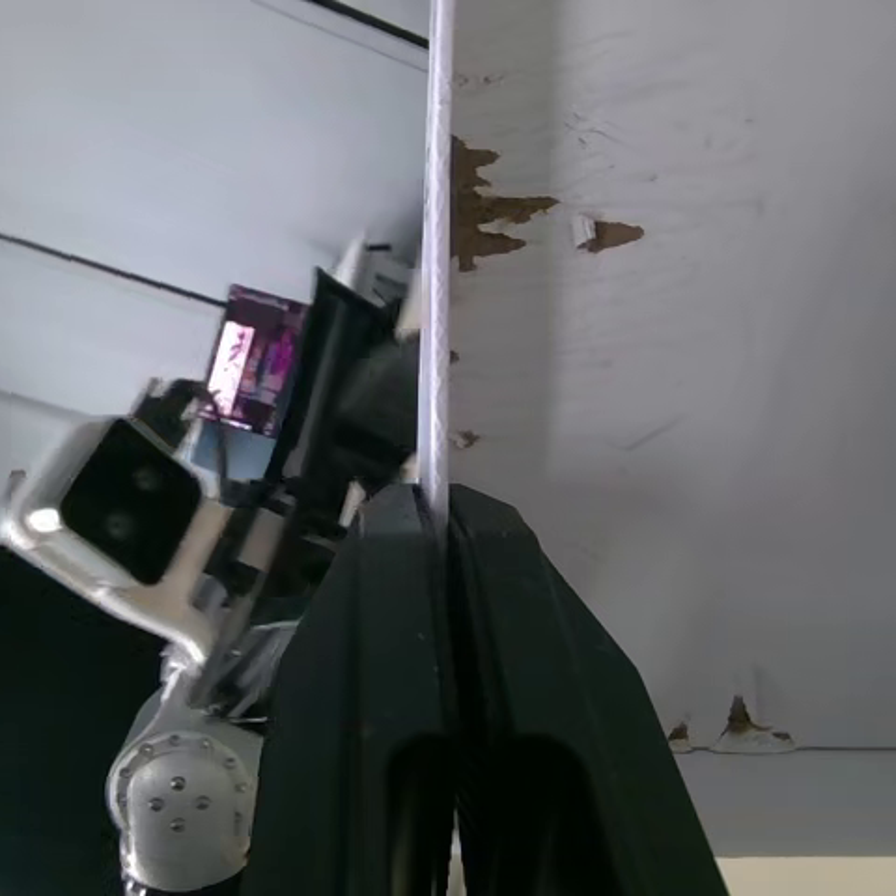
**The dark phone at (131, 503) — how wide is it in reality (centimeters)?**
Close to 3.4 cm.

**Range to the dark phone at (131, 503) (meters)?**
It's 0.210 m away.

